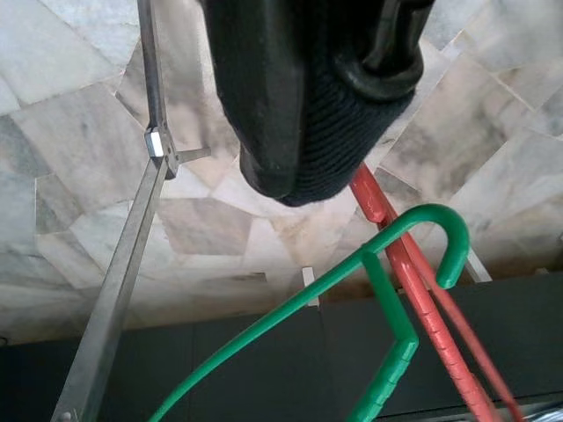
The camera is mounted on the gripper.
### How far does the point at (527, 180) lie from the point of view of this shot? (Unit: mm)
It's about 1066 mm away.

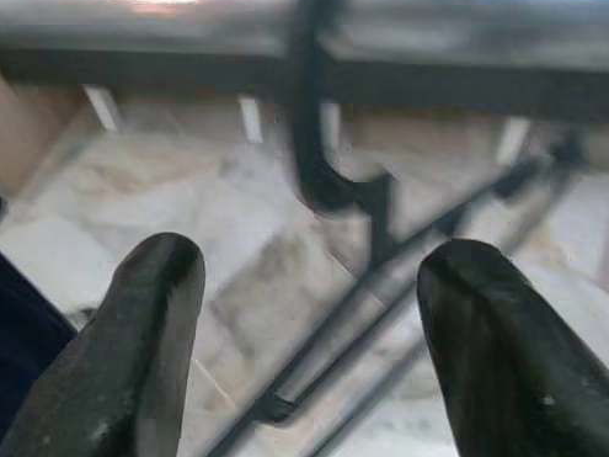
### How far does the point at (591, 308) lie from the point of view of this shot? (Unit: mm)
It's about 906 mm away.

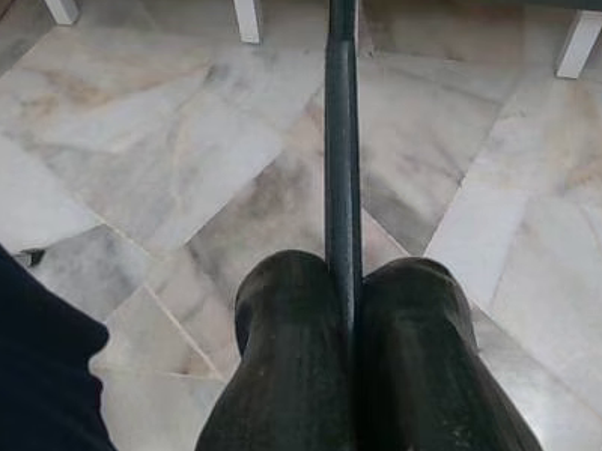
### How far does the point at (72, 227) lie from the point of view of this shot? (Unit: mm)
It's about 955 mm away.

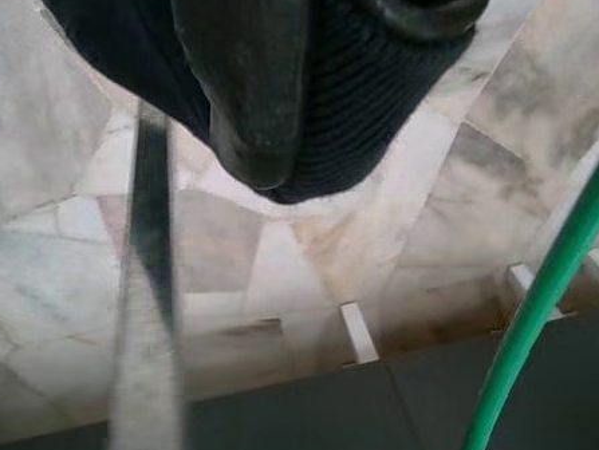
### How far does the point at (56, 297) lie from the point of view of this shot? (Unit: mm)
It's about 968 mm away.

